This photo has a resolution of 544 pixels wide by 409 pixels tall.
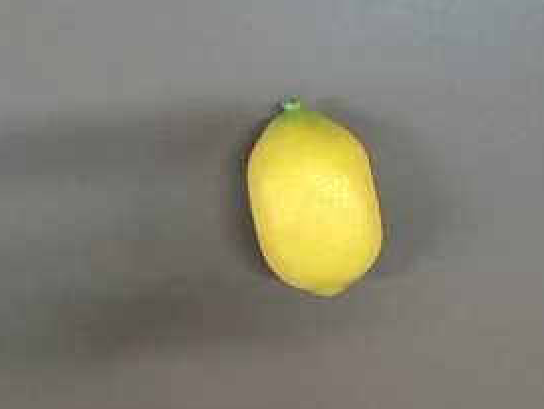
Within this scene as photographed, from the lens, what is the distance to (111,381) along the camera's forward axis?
1.410 ft

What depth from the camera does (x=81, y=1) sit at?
0.38 m

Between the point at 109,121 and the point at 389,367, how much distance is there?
0.20 meters

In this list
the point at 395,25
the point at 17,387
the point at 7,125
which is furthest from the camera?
the point at 17,387

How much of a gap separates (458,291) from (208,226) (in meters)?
0.13

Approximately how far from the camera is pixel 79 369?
429 millimetres

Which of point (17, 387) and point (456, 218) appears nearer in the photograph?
point (456, 218)

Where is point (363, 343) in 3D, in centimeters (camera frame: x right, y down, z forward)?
(4.9, 7.4, 41.5)

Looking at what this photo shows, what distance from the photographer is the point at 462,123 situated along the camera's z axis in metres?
0.39

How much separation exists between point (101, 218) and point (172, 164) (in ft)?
0.16

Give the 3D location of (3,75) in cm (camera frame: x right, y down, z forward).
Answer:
(-13.5, -6.5, 39.5)

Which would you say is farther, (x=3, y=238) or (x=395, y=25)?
(x=3, y=238)

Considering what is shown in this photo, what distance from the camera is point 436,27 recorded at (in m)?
0.38

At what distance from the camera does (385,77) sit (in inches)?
15.07

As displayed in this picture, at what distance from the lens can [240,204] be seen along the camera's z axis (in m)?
0.40

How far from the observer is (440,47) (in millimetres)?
378

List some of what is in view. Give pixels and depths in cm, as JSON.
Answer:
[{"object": "lemon", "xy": [317, 202], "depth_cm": 35.1}]

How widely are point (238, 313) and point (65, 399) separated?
111 mm
